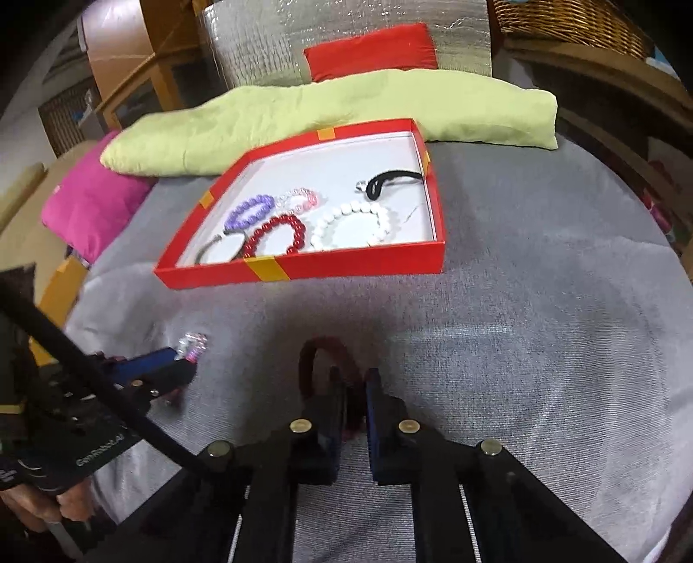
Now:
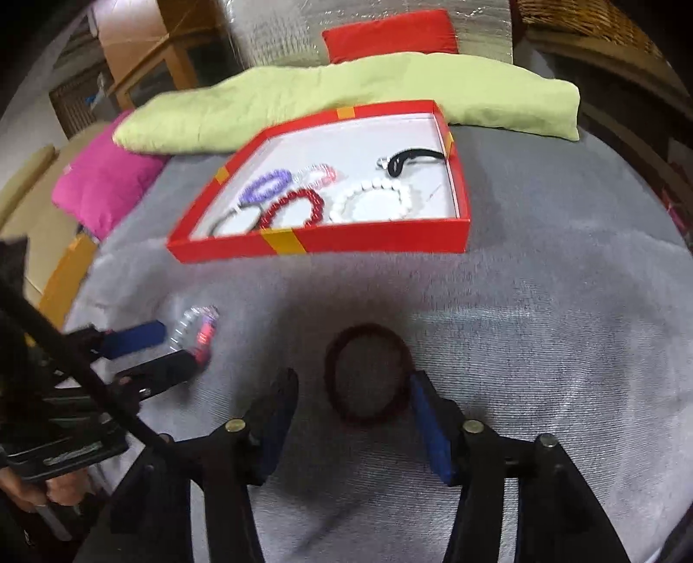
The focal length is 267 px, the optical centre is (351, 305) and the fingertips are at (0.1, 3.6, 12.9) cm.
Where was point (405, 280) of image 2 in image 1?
[384, 303]
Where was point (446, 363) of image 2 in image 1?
[425, 381]
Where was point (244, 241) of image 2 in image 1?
[229, 268]
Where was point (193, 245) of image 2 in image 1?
[180, 272]
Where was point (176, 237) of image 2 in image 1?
[164, 263]
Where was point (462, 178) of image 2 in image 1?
[438, 198]
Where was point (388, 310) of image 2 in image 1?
[369, 332]
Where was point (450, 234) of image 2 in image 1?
[426, 256]
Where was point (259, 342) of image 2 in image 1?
[246, 367]
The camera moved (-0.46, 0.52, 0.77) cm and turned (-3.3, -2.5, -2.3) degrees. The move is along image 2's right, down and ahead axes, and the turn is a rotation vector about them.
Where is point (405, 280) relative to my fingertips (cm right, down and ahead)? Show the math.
Match in image 1: (384, 303)
Lens distortion: small
Without the rotation = (384, 303) rotated by (3.3, 2.5, 2.3) degrees = (396, 289)
Parallax in x = 396 - 405 = -9 px, too small to triangulate
Depth ~ 16.3 cm
Right of the camera = (x - centre x) * depth / focal length = (405 - 351) * 16.3 / 267 = 3.3 cm
Down from the camera = (y - centre y) * depth / focal length = (280 - 305) * 16.3 / 267 = -1.5 cm
Offset = (right, down, depth) - fingertips = (3.3, -1.5, 16.3) - (0.1, 3.6, 12.9) = (3.2, -5.1, 3.4) cm
Would the fingertips close on that exact spot? no
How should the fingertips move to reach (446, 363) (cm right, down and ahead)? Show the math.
Match in image 1: (425, 381)
Lens distortion: too large to triangulate
Depth ~ 13.0 cm
Right of the camera ~ 4.9 cm
Down from the camera ~ 3.0 cm
Offset = (right, down, depth) - fingertips = (4.9, 3.0, 13.0) - (0.1, 3.6, 12.9) = (4.8, -0.6, 0.1) cm
Would the fingertips close on that exact spot? maybe
